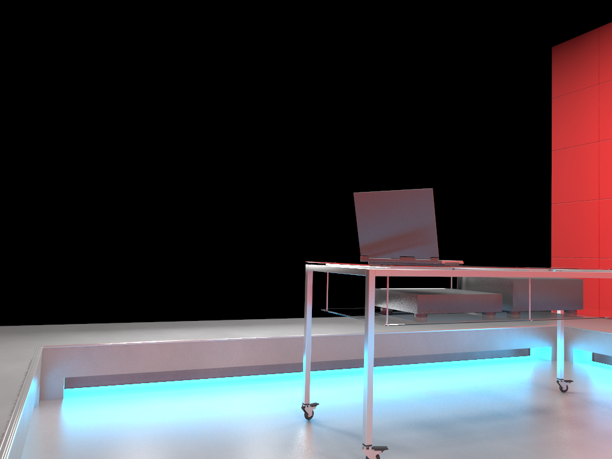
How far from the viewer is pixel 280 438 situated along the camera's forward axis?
81.5 inches

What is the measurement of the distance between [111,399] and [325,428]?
107 cm

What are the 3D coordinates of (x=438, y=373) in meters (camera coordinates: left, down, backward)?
(-0.83, 0.90, -3.30)

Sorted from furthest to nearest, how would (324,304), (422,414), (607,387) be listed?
1. (324,304)
2. (607,387)
3. (422,414)

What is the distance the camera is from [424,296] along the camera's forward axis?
2107 millimetres

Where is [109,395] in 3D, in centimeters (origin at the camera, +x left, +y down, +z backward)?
(97, 82, -262)

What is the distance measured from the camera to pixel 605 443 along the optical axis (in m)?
2.11

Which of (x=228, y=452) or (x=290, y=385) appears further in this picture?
(x=290, y=385)

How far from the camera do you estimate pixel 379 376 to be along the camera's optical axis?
3.19 metres

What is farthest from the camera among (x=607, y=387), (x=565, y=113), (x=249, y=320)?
(x=565, y=113)

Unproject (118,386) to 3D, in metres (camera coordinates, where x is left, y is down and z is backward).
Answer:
(0.99, 0.83, -2.80)

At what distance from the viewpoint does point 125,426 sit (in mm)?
2164

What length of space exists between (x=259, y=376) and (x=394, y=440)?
1194 mm

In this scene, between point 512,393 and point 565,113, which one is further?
point 565,113

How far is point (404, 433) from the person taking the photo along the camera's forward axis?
2.17 meters

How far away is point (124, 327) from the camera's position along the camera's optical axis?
10.6 feet

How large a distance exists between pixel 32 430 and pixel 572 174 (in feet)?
15.0

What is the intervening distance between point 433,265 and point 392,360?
1616mm

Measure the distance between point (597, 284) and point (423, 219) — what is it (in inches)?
128

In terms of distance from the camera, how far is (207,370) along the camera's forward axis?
9.92 ft

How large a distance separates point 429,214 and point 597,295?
328 centimetres

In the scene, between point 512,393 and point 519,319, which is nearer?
point 519,319

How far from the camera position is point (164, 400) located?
255cm
